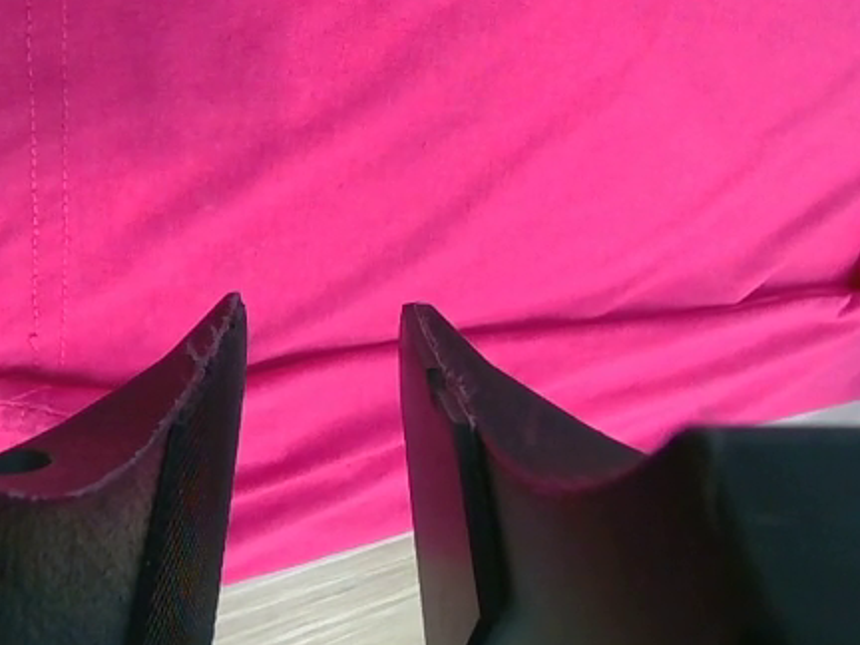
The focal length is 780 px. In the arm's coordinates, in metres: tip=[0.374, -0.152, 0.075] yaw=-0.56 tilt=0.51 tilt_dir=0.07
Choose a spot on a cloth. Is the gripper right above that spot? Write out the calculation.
Cloth: pixel (570, 44)
Going straight down, the gripper lands at: (228, 166)
Error right in the image: about 0.100 m
Error up in the image: about 0.016 m
Image right, in the arm's axes = (cos(yaw), sin(yaw)) = (cos(-0.56), sin(-0.56)) = (0.847, -0.531)
Image up, in the arm's axes = (-sin(yaw), cos(yaw)) = (0.531, 0.847)
Move = error right * image right + error up * image up = 0.100 * (0.847, -0.531) + 0.016 * (0.531, 0.847) = (0.093, -0.040) m
New position = tip + move = (0.374, -0.152) + (0.093, -0.040) = (0.467, -0.192) m
Distance to move = sqrt(0.093^2 + (-0.040)^2) = 0.101 m
Lined up (within 0.02 m)? 0.101 >= 0.02, so no
